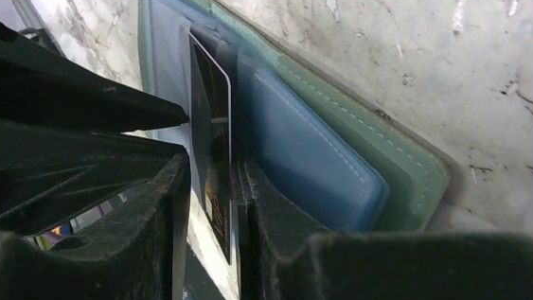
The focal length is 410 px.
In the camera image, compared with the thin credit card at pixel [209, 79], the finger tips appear lower.
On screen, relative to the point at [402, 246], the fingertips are higher.
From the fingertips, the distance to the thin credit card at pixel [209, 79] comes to 3.0 cm.
